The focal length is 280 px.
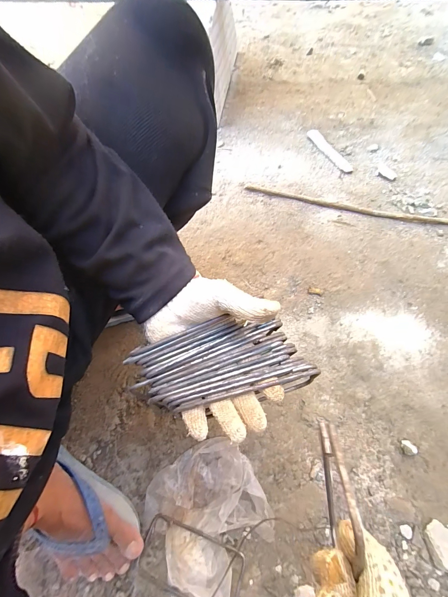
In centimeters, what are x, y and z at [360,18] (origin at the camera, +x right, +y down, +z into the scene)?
(40.6, -82.6, 81.7)

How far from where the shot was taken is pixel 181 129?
11.62 inches

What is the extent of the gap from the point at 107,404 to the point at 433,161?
0.858 metres

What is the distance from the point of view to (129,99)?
0.277 m

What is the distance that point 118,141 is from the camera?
29.2 cm

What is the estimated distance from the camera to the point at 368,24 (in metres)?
0.809

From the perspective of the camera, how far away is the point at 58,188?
241 mm

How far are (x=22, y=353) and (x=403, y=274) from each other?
631 millimetres

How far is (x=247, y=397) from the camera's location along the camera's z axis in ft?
0.858

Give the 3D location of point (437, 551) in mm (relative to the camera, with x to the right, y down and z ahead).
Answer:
(311, 368, 386)

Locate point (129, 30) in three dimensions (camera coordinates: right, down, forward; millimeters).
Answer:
(-84, -243, 263)

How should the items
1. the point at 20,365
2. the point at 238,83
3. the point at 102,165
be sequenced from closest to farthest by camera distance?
1. the point at 20,365
2. the point at 102,165
3. the point at 238,83

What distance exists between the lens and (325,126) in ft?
2.237

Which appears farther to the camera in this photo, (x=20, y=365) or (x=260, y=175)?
(x=260, y=175)

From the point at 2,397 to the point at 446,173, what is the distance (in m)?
0.854

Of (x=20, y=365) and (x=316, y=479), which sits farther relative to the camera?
(x=316, y=479)

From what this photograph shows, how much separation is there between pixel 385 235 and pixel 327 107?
37.9 cm

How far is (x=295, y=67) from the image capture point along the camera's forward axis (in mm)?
772

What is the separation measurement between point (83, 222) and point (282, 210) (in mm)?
472

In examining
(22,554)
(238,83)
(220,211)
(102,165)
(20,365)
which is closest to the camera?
(20,365)

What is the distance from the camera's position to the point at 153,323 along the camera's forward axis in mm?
271

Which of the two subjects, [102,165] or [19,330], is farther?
[102,165]

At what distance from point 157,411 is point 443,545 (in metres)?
0.479
